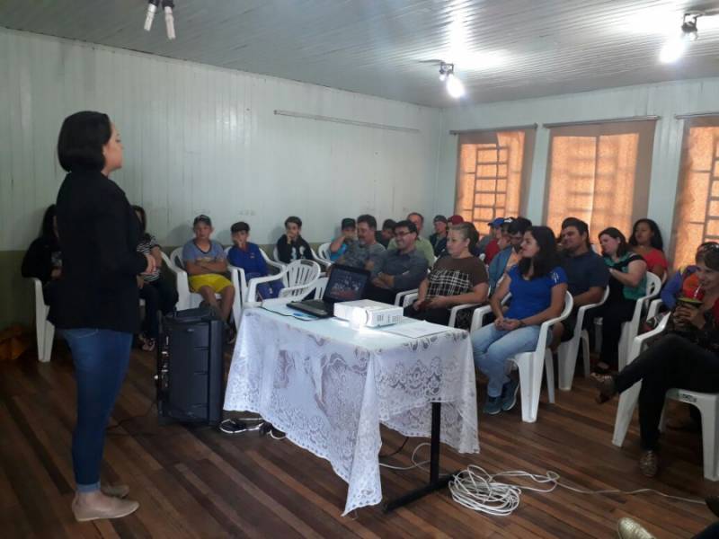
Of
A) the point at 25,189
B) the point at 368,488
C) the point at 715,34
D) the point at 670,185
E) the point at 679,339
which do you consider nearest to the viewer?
the point at 368,488

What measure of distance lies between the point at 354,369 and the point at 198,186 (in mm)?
3716

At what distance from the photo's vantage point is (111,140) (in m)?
1.92

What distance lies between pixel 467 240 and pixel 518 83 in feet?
8.15

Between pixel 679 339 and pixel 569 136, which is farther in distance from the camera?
pixel 569 136

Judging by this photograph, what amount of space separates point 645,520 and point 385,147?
16.9ft

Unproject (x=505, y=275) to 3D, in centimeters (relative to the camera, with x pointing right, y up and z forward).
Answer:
(95, -4, 363)

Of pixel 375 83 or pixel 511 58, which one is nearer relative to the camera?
pixel 511 58

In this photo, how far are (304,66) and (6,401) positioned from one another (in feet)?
11.7

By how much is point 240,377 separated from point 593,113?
184 inches

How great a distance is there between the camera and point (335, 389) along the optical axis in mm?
2176

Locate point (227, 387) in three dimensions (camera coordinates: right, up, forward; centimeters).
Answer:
(-64, -57, 272)

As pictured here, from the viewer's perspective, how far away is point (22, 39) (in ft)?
13.9

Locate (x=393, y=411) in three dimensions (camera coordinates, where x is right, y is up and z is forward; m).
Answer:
(0.13, -0.54, 2.13)

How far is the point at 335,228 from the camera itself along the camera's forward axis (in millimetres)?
6352

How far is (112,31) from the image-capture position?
13.8 feet

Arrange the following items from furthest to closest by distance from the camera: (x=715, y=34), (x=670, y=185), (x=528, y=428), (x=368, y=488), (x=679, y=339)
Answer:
(x=670, y=185) > (x=715, y=34) > (x=528, y=428) > (x=679, y=339) > (x=368, y=488)

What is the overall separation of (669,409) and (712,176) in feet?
8.06

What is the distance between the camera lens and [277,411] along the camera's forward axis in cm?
254

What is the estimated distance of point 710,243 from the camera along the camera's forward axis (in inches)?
128

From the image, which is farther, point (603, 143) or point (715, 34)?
point (603, 143)

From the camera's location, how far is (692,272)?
3.47m

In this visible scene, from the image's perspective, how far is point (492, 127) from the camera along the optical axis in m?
6.57
